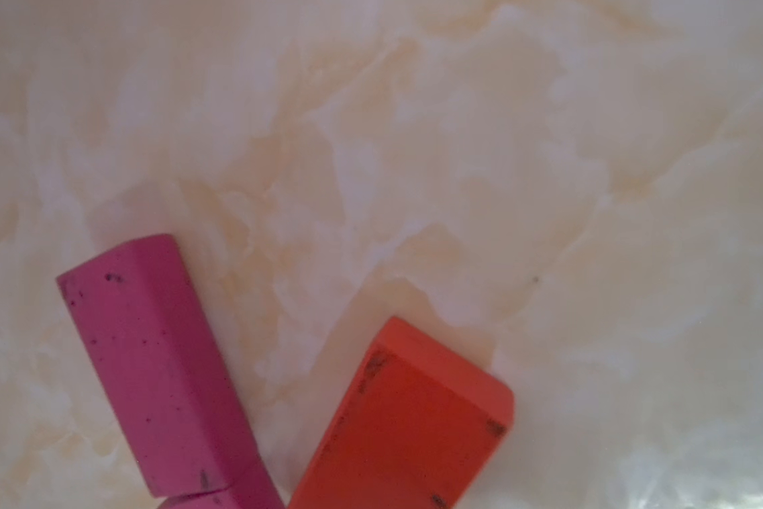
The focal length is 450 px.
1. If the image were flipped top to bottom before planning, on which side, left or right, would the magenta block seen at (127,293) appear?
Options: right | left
left
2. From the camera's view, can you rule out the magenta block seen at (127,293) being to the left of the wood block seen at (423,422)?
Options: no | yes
no
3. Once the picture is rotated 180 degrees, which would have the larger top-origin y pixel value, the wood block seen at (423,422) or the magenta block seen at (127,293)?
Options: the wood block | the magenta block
the magenta block
